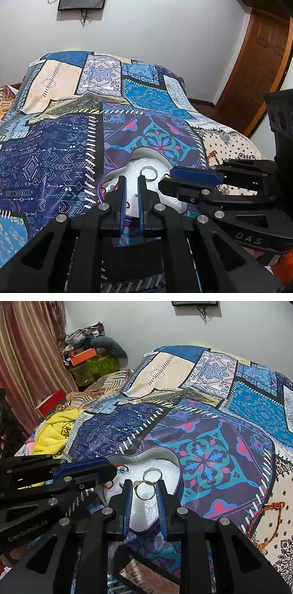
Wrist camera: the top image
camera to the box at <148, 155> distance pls Approx. 18.5 cm
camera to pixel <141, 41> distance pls Approx. 109.1 cm
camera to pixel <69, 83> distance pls Approx. 40.7 cm
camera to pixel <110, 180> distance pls Approx. 14.9 cm
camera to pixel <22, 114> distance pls Approx. 25.2 cm
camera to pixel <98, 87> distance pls Approx. 43.9 cm
